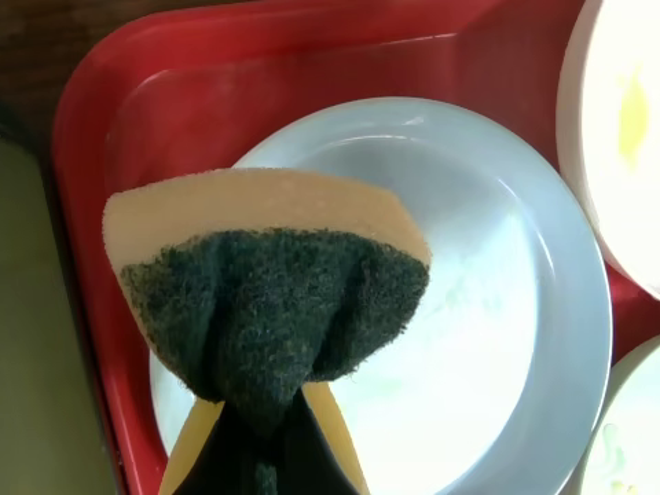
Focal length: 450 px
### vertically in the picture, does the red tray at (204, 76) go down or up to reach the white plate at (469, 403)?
down

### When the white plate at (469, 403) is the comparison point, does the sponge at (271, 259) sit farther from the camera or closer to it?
closer

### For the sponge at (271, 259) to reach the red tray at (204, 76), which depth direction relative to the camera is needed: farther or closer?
farther

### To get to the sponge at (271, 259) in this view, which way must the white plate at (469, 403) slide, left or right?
left

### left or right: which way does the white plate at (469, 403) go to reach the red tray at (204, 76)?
left

